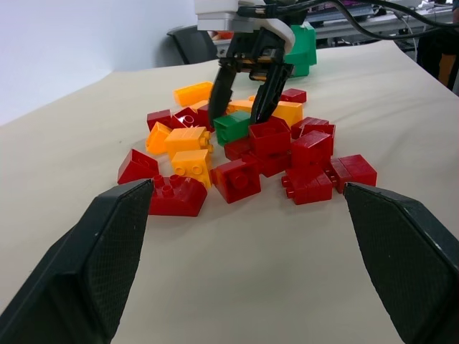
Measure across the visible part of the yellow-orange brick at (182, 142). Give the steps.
Actual size ≈ 4.5 cm
Edges: (165, 145), (209, 138)
Size in pixels = √((209 − 165)² + (145 − 138)²) = 45 px
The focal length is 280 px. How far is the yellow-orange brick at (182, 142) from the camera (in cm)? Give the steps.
Depth = focal length × actual size / size in pixels = 280 × 4.5 / 45 = 28.0 cm
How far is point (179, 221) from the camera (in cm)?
22.0
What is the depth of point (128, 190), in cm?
8.2
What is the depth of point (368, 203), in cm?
8.6
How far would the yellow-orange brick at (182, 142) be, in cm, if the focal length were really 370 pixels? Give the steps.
Depth = focal length × actual size / size in pixels = 370 × 4.5 / 45 = 37.0 cm
